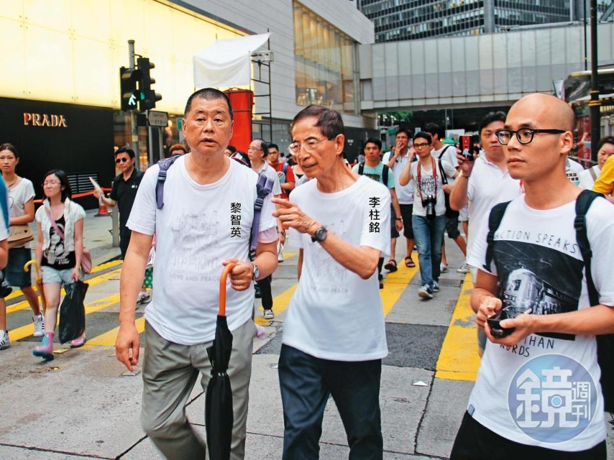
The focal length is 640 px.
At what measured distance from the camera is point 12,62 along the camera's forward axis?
16547mm

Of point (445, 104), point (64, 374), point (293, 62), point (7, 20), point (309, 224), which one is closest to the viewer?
point (309, 224)

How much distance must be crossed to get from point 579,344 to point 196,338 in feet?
5.17

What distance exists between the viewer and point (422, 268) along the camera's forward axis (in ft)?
25.3

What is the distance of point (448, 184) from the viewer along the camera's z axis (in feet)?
26.6

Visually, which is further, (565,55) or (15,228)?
(565,55)

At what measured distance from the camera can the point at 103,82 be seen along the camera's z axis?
20000 mm

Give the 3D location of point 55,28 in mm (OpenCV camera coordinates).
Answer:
(-7120, -5724, 18016)

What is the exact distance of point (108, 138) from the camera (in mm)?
20531

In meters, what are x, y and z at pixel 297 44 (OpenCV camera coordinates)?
(-0.57, -10.67, 36.47)

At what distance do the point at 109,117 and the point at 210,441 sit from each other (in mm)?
19372

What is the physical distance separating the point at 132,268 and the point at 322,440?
1.77 m

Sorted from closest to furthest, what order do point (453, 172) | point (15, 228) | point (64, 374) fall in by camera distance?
point (64, 374) → point (15, 228) → point (453, 172)

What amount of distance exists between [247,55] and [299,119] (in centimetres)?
1293

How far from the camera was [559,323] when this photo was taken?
198 cm

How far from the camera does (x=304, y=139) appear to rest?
292 cm

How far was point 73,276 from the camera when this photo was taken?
598 cm

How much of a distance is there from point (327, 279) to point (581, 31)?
43628 mm

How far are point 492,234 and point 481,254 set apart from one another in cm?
11

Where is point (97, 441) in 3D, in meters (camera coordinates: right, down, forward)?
(-1.32, 1.33, 3.99)

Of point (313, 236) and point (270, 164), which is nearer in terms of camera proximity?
point (313, 236)

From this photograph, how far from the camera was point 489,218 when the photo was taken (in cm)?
233

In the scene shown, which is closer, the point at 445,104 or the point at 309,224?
the point at 309,224
